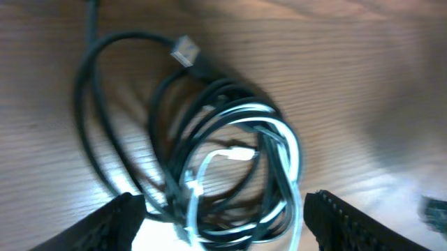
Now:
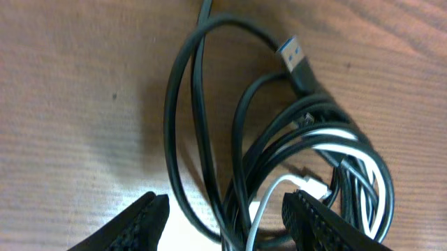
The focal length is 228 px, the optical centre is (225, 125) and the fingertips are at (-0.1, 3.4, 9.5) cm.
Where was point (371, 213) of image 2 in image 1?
[287, 159]
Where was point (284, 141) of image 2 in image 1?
[203, 123]
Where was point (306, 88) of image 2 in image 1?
[209, 77]
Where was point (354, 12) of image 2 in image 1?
out of view
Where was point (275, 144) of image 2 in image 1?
[196, 128]
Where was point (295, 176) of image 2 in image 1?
[223, 148]
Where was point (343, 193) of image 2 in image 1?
[267, 151]
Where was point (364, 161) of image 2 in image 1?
[274, 123]
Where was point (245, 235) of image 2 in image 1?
[185, 209]
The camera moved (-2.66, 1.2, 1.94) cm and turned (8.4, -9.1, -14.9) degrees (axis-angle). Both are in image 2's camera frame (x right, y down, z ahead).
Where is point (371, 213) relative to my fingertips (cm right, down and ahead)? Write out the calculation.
Match in image 1: (287, 159)
Lens distortion: small
Corrected for the turn = (287, 159) rotated by (-8.4, 9.1, 14.9) degrees = (314, 218)
Shift in x = 314 - 371 = -57 px
Pixels from centre = 314 - 225 = 89 px
Depth = (focal length * move right - pixels from centre * move ahead) / shift = (228 * (-2.66) - 89 * 1.94) / (-57) = (-606.48 - 172.66) / (-57) = -779.14 / (-57) = 13.7 cm
Right of the camera = (x - centre x) * depth / focal length = (371 - 225) * 13.7 / 228 = 8.8 cm
Down from the camera = (y - centre y) * depth / focal length = (213 - 125) * 13.7 / 228 = 5.3 cm
From the fingertips = (right, down, depth) - fingertips = (8.8, 5.3, 13.7) - (-0.1, 3.4, 9.5) = (8.9, 1.9, 4.2) cm
Between the fingers? no
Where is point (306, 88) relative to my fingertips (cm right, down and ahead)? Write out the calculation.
Match in image 1: (209, 77)
Lens distortion: small
Corrected for the turn = (209, 77) rotated by (-8.4, 9.1, 14.9) degrees = (253, 113)
Shift in x = 253 - 306 = -53 px
Pixels from centre = 253 - 225 = 28 px
Depth = (focal length * move right - pixels from centre * move ahead) / shift = (228 * (-2.66) - 28 * 1.94) / (-53) = (-606.48 - 54.32) / (-53) = -660.8 / (-53) = 12.5 cm
Right of the camera = (x - centre x) * depth / focal length = (306 - 225) * 12.5 / 228 = 4.4 cm
Down from the camera = (y - centre y) * depth / focal length = (88 - 125) * 12.5 / 228 = -2.0 cm
From the fingertips = (right, down, depth) - fingertips = (4.4, -2.0, 12.5) - (-0.1, 3.4, 9.5) = (4.5, -5.4, 3.0) cm
Between the fingers? no
